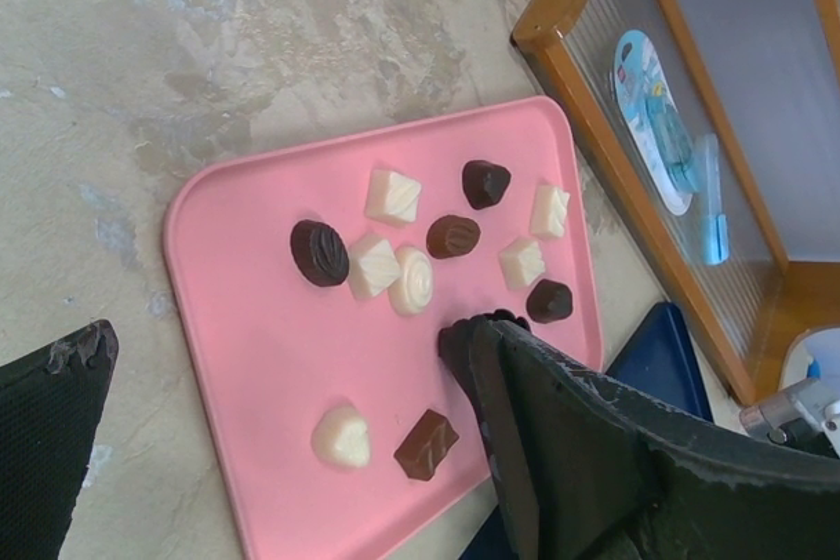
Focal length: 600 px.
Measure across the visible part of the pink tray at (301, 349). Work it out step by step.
True size: about 22.0 cm
Opposite edges: (356, 136), (435, 515)
Size in the image = sqrt((435 - 356)^2 + (515 - 136)^2) = 387 px
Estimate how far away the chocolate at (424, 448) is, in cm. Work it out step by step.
True size: about 3.8 cm
Opposite edges: (406, 474), (446, 420)
Size in the image = sqrt((446 - 406)^2 + (474 - 420)^2) = 67 px
Distance from the camera = focal length * true size / size in the image = 600 * 3.8 / 67 = 34.0 cm
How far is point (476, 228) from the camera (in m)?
0.357
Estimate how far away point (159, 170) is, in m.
0.254
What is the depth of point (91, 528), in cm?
23.6
